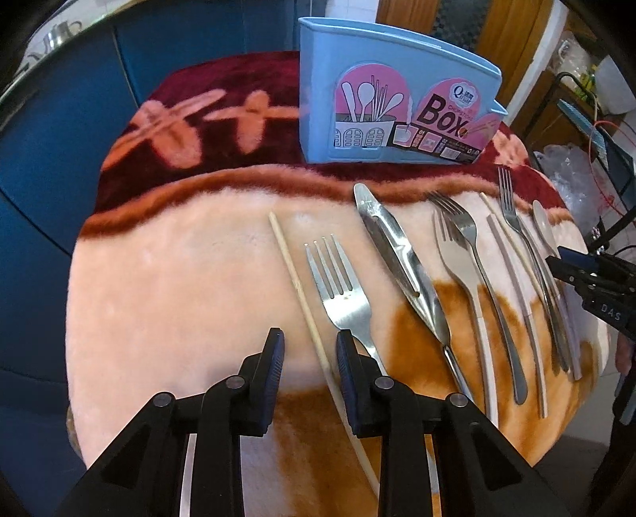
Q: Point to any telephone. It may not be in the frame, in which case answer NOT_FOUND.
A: NOT_FOUND
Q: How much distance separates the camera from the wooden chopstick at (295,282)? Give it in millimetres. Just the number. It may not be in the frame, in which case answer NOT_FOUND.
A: 135
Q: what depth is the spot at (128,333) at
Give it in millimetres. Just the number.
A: 116
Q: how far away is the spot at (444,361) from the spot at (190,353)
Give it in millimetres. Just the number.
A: 144
